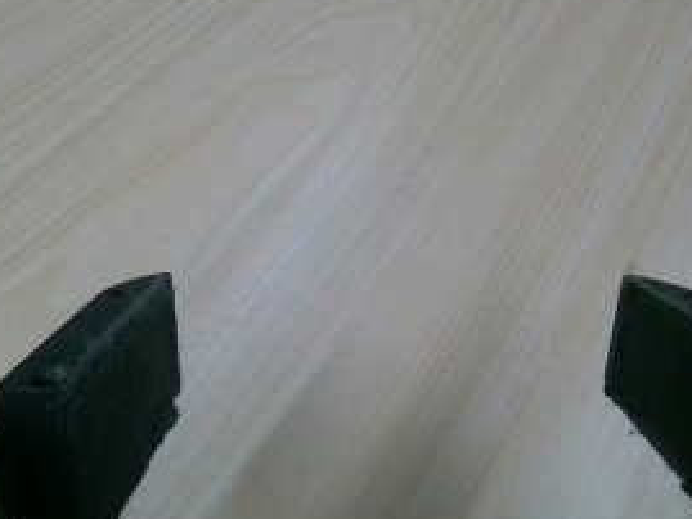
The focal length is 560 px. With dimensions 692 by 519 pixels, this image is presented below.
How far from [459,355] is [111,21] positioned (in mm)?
169

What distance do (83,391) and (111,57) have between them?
162 mm

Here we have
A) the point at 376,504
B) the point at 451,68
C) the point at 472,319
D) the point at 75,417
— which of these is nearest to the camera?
the point at 75,417

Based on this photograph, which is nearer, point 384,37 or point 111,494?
point 111,494

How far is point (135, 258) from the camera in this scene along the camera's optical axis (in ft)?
0.51

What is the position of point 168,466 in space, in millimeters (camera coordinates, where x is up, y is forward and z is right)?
(-49, 129, -42)

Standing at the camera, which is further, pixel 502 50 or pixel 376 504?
pixel 502 50

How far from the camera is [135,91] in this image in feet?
0.61

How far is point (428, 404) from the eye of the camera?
0.14 metres

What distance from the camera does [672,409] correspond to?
8.1 cm

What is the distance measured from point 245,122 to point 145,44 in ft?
0.17

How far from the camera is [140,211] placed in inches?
6.40

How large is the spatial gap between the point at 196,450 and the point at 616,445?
0.10 metres

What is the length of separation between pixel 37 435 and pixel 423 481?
0.09 meters

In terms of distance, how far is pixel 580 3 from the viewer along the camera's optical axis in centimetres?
21.5

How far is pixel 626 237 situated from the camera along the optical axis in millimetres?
164

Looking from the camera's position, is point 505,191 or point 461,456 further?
point 505,191

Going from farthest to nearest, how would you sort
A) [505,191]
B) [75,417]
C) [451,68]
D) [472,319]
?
[451,68], [505,191], [472,319], [75,417]

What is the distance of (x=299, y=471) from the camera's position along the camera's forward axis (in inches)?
5.10

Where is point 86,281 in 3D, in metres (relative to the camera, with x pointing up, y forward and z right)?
(-0.006, 0.151, -0.071)

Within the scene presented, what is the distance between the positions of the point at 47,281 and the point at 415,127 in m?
0.12

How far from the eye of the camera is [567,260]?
0.16 m

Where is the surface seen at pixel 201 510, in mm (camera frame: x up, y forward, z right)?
(-57, 125, -33)
